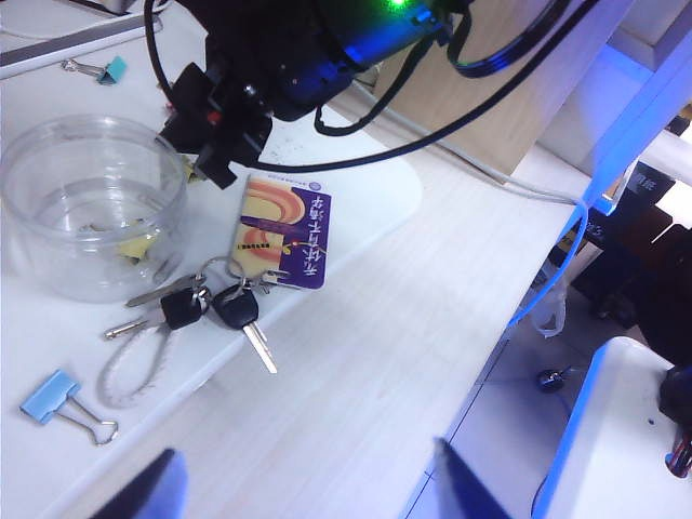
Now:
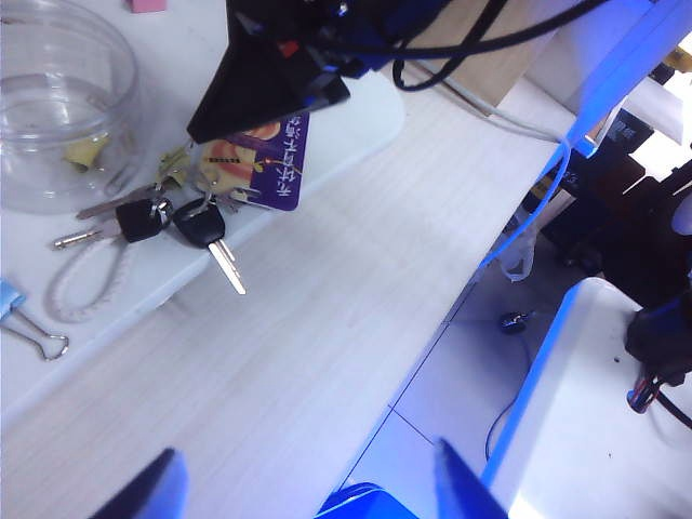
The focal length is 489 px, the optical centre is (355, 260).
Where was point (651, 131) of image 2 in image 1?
[672, 182]
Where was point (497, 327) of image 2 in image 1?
[534, 385]
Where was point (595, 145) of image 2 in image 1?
[613, 202]
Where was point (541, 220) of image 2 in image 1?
[570, 272]
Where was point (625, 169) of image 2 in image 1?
[651, 218]
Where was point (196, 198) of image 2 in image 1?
[232, 284]
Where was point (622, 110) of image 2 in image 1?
[640, 163]
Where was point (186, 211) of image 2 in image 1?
[223, 296]
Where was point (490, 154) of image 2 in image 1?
[507, 220]
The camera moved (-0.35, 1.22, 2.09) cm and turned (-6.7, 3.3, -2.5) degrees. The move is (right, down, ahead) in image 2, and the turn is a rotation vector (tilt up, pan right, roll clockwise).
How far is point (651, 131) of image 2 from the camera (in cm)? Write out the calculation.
Match in image 1: (672, 182)
Lens distortion: small
With the camera's turn undone = (672, 182) rotated by (6.7, -3.3, 2.5) degrees = (645, 139)
Parallax in y = 139 − 131 = 8 px, too small to triangulate
Depth ≈ 116.8 cm
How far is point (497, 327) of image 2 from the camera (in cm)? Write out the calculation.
Match in image 1: (534, 385)
Lens distortion: small
With the camera's turn undone = (534, 385) rotated by (6.7, -3.3, 2.5) degrees = (495, 331)
Parallax in y = 331 − 327 = 4 px, too small to triangulate
Depth ≈ 136.8 cm
